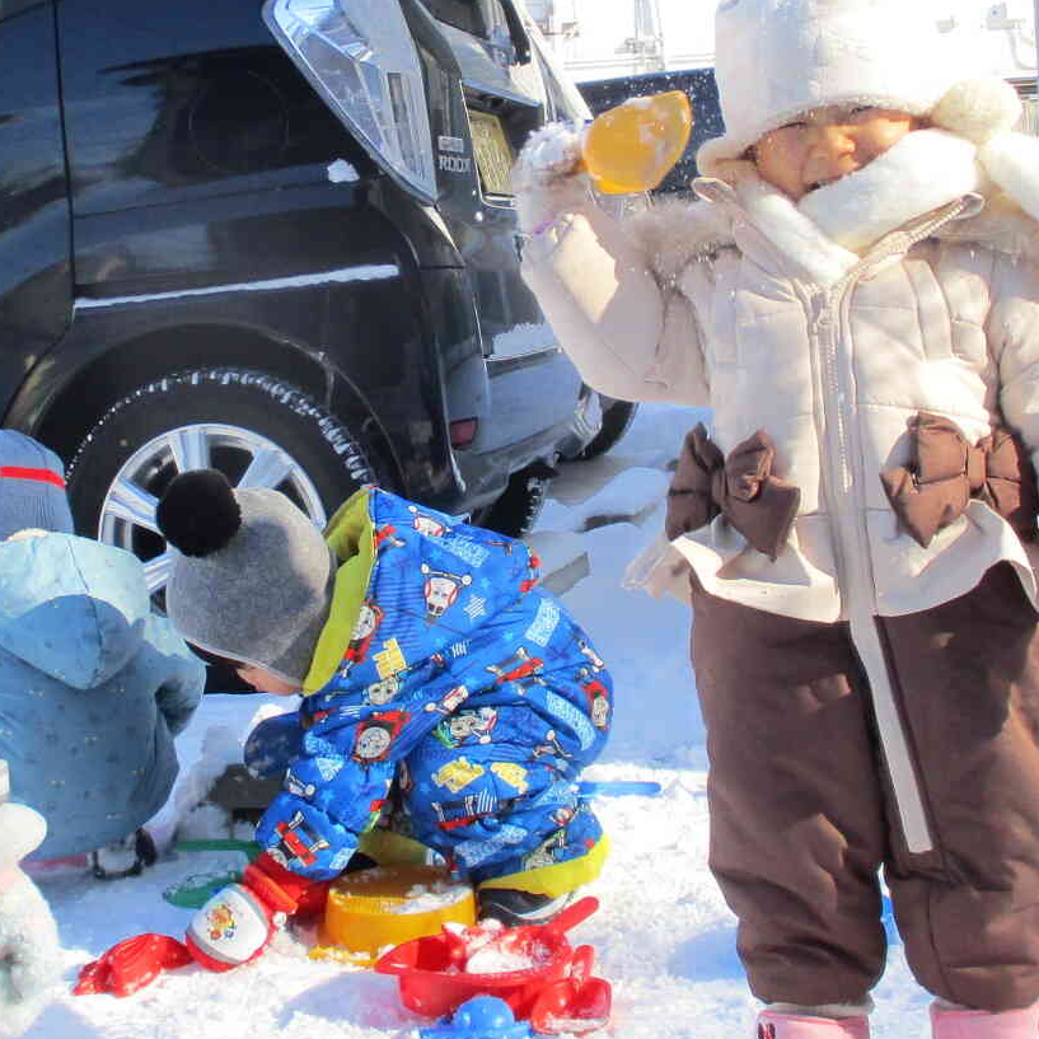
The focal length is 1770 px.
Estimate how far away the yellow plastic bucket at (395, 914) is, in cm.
271.9
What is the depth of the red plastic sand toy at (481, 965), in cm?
247.5
